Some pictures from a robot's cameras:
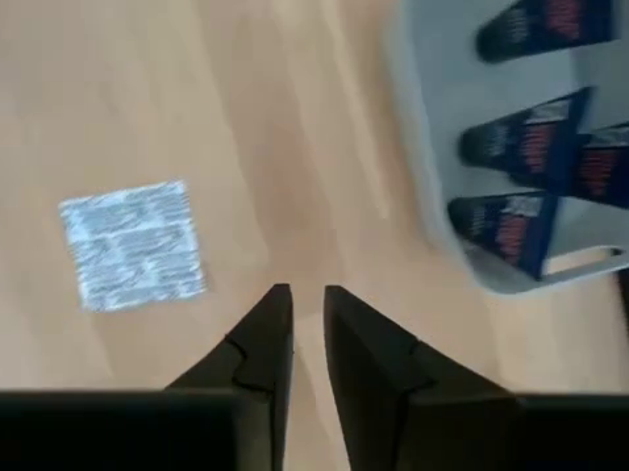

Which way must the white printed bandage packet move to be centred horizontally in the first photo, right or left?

right

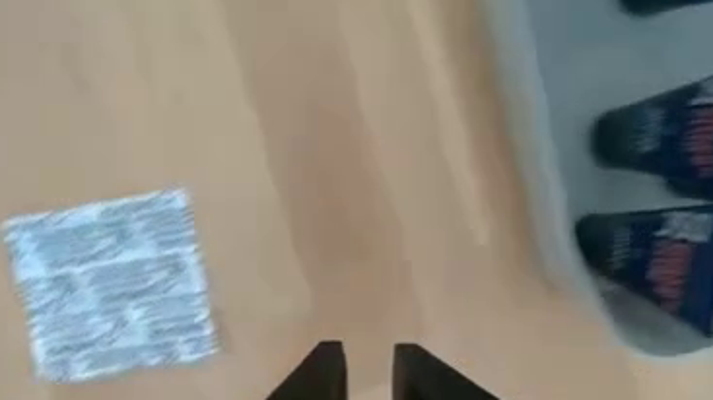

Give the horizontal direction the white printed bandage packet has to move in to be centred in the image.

right

